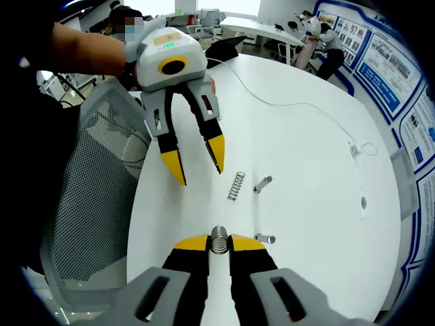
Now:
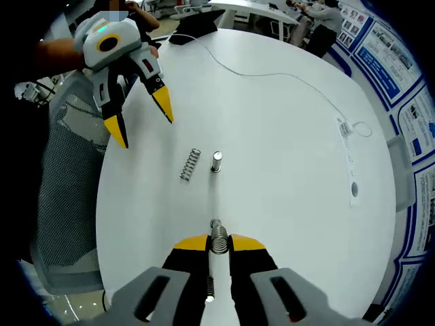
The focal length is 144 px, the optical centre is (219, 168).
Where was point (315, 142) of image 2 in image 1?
[331, 165]
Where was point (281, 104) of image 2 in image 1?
[303, 132]
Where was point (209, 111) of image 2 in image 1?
[247, 137]
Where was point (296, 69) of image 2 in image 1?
[311, 97]
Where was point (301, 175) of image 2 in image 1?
[322, 193]
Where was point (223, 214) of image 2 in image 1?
[265, 229]
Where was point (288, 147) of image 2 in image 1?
[311, 170]
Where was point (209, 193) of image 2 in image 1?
[253, 211]
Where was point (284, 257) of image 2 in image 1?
[311, 264]
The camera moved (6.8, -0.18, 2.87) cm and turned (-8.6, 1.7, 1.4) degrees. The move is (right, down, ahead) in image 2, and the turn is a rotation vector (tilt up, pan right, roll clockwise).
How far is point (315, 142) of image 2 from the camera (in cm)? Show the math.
In image 1: (331, 165)
Lens distortion: too large to triangulate
Depth by eye ≈ 27.1 cm
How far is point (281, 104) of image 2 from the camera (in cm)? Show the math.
In image 1: (303, 132)
Lens distortion: too large to triangulate
Depth by eye ≈ 28.9 cm
